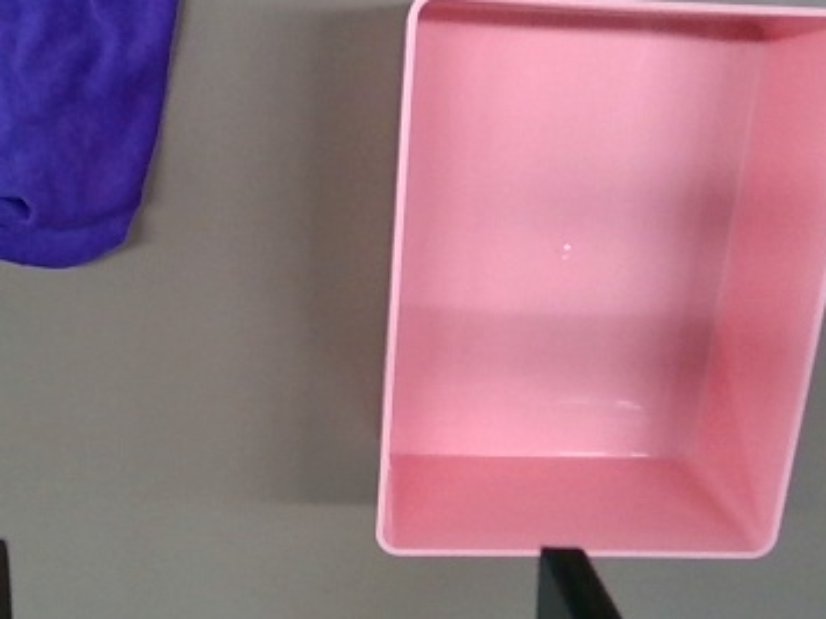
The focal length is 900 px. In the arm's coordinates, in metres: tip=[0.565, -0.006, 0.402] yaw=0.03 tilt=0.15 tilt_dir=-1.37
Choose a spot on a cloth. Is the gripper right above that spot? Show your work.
Cloth: pixel (29, 84)
Spot straight below the gripper: (300, 162)
Error right in the picture ≈ -0.154 m
Error up in the picture ≈ 0.054 m
Picture right, in the arm's axes = (cos(yaw), sin(yaw)) = (cos(0.03), sin(0.03)) = (1.000, 0.030)
Picture up, in the arm's axes = (-sin(yaw), cos(yaw)) = (-0.030, 1.000)
Move = error right × picture right + error up × picture up = -0.154 × (1.000, 0.030) + 0.054 × (-0.030, 1.000) = (-0.156, 0.049) m
New position = tip + move = (0.565, -0.006) + (-0.156, 0.049) = (0.409, 0.043) m
Distance to move = √((-0.156)² + 0.049²) = 0.164 m
Lined up (within 0.02 m)? 0.164 ≥ 0.02, so no
